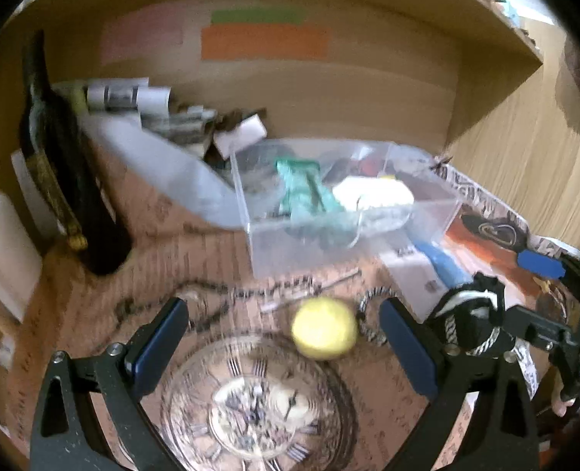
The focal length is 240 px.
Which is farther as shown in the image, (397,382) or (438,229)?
(438,229)

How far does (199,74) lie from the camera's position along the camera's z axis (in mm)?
288

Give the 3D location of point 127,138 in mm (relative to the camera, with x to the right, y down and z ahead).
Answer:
(-180, -108, 200)

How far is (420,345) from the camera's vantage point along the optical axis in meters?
0.068

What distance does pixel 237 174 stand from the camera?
21.8 centimetres

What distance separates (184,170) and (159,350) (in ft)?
0.757

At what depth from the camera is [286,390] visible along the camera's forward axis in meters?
0.140

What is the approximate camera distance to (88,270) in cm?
20.4

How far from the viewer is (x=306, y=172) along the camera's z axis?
0.852ft

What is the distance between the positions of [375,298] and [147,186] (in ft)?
0.816

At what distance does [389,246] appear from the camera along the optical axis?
253mm

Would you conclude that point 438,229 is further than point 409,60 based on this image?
No

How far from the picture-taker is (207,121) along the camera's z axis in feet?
0.838

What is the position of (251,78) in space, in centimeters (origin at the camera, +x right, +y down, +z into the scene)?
(-6.0, -25.1, 31.3)

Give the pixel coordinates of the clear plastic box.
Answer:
[345,249]

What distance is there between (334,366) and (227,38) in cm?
43.4

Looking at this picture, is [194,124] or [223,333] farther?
[194,124]

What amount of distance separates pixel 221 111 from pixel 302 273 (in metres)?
0.294
